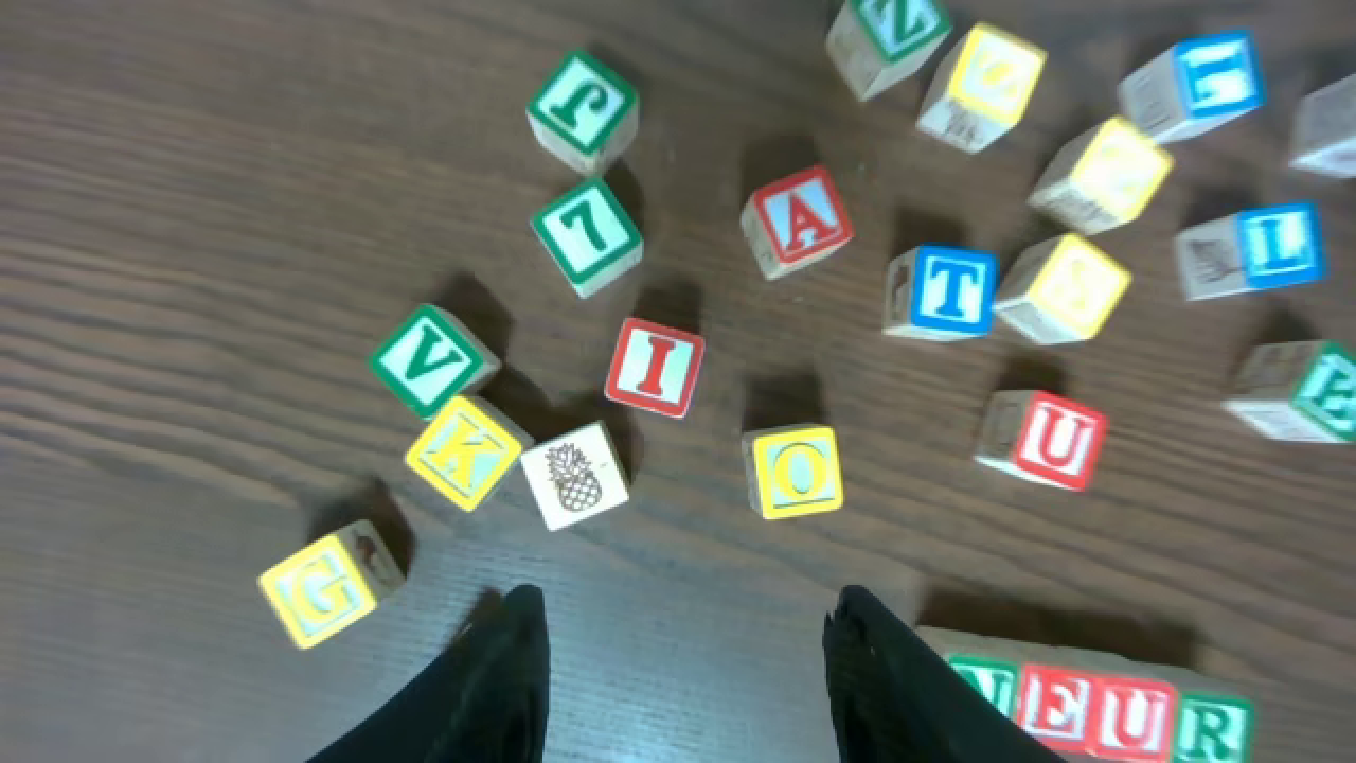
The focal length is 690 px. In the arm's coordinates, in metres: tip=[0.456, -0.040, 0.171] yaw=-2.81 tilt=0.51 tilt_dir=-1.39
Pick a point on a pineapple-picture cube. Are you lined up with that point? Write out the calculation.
Pineapple-picture cube: pixel (573, 465)
Going straight down, the gripper lands at: (640, 491)
Gap right in the image ≈ -0.024 m
Gap up in the image ≈ 0.013 m
Image right, in the arm's axes = (cos(yaw), sin(yaw)) = (cos(-2.81), sin(-2.81)) = (-0.946, -0.326)
Image up, in the arm's axes = (-sin(yaw), cos(yaw)) = (0.326, -0.946)
Move = gap right · image right + gap up · image up = -0.024 · (-0.946, -0.326) + 0.013 · (0.326, -0.946) = (0.027, -0.004) m
Goal = tip + move = (0.456, -0.040) + (0.027, -0.004) = (0.483, -0.044) m
Distance to move = √(0.027² + (-0.004)²) = 0.027 m
Lined up (within 0.02 m)? 0.027 ≥ 0.02, so no
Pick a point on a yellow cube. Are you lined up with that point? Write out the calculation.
Yellow cube: pixel (1062, 289)
Going straight down, the gripper lands at: (640, 491)
Gap right in the image ≈ 0.155 m
Gap up in the image ≈ 0.078 m
Image right, in the arm's axes = (cos(yaw), sin(yaw)) = (cos(-2.81), sin(-2.81)) = (-0.946, -0.326)
Image up, in the arm's axes = (-sin(yaw), cos(yaw)) = (0.326, -0.946)
Move = gap right · image right + gap up · image up = 0.155 · (-0.946, -0.326) + 0.078 · (0.326, -0.946) = (-0.121, -0.124) m
Goal = tip + move = (0.456, -0.040) + (-0.121, -0.124) = (0.335, -0.164) m
Distance to move = √((-0.121)² + (-0.124)²) = 0.173 m
Lined up (within 0.02 m)? 0.173 ≥ 0.02, so no
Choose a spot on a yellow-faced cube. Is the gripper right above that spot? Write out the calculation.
Yellow-faced cube: pixel (793, 473)
Going straight down, the gripper lands at: (640, 491)
Gap right in the image ≈ 0.054 m
Gap up in the image ≈ 0.010 m
Image right, in the arm's axes = (cos(yaw), sin(yaw)) = (cos(-2.81), sin(-2.81)) = (-0.946, -0.326)
Image up, in the arm's axes = (-sin(yaw), cos(yaw)) = (0.326, -0.946)
Move = gap right · image right + gap up · image up = 0.054 · (-0.946, -0.326) + 0.010 · (0.326, -0.946) = (-0.048, -0.027) m
Goal = tip + move = (0.456, -0.040) + (-0.048, -0.027) = (0.408, -0.067) m
Distance to move = √((-0.048)² + (-0.027)²) = 0.055 m
Lined up (within 0.02 m)? 0.055 ≥ 0.02, so no
